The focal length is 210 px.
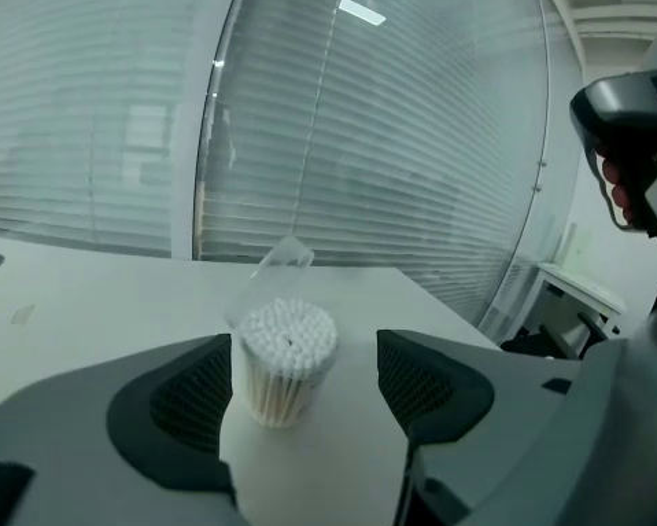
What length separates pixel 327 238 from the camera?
1.185 feet

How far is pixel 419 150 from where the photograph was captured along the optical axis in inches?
13.76

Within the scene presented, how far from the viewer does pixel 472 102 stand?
1.124 feet

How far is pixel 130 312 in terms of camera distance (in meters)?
0.151

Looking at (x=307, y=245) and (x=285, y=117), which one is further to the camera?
(x=307, y=245)

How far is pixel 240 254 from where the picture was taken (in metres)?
0.310

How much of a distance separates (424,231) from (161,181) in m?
0.498

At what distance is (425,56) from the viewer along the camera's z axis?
26.5 centimetres

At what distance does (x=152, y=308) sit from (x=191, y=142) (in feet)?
0.662

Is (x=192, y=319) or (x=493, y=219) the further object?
(x=493, y=219)

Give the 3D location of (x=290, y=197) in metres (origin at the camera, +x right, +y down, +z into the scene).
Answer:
(-0.058, -0.101, 0.303)

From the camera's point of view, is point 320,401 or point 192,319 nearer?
point 320,401

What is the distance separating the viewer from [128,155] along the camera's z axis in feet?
0.568

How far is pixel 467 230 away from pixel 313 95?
499 millimetres

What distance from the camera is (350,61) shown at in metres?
0.235

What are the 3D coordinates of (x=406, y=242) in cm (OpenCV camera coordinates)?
(16.9, -4.2, 43.8)

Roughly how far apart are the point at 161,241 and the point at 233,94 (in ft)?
0.764
